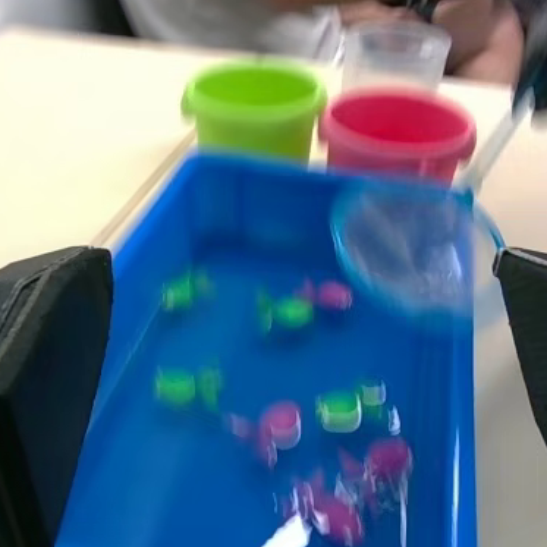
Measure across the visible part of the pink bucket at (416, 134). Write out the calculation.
Actual size ≈ 10.5 cm
Endpoints: (321, 121), (474, 143)
Apparent size = √((474 − 321)² + (143 − 121)²) = 155 px
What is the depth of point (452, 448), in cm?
21.2
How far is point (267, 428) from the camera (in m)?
0.29
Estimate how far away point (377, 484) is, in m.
0.26
